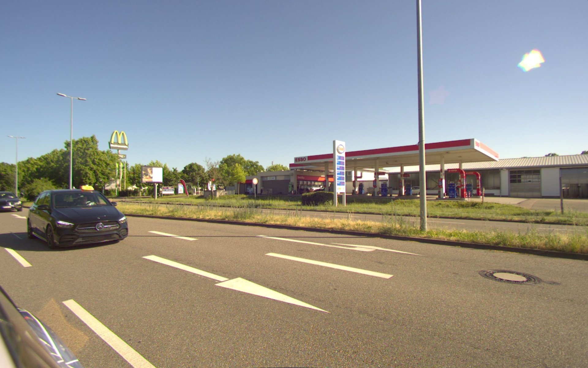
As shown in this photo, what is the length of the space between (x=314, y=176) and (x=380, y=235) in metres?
49.2

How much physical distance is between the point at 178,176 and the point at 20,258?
65148 millimetres

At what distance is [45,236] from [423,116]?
1187cm

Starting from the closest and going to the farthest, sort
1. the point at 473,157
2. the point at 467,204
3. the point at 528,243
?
the point at 528,243 < the point at 467,204 < the point at 473,157

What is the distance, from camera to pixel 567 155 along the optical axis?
49935mm

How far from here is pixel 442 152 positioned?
3344 cm

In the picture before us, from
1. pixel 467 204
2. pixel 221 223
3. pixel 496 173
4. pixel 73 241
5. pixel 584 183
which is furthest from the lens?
pixel 496 173

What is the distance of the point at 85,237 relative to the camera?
806 cm

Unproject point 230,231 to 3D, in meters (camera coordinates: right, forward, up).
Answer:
(-2.14, 10.99, -1.68)

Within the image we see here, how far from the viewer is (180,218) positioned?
1499 cm

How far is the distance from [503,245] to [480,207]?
22.1m

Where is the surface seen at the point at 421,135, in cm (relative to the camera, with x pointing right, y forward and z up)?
(382, 881, 132)

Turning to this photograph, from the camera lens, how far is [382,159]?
129 ft

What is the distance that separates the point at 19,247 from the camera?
8231mm

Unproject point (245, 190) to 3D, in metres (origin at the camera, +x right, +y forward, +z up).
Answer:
(-10.65, 74.67, -1.76)

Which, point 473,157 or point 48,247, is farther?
point 473,157

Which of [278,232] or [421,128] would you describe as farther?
[278,232]

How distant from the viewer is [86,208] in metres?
8.86

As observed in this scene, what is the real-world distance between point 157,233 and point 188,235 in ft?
4.36

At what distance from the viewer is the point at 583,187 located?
4230cm

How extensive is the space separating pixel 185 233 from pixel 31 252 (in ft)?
13.2

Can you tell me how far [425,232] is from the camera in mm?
8511

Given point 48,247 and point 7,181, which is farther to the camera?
point 7,181
